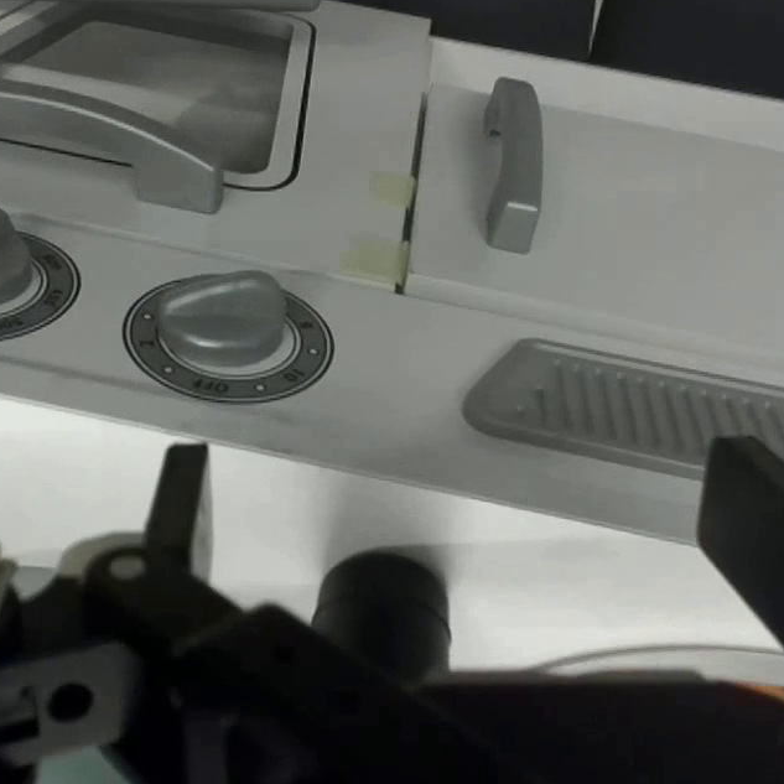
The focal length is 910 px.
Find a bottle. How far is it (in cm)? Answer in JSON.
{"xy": [383, 616], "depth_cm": 21.3}
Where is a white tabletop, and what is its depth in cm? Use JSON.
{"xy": [572, 577], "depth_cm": 22.3}
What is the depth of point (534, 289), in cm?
28.7
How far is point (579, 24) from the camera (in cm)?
55.7
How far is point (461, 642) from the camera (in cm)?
24.4
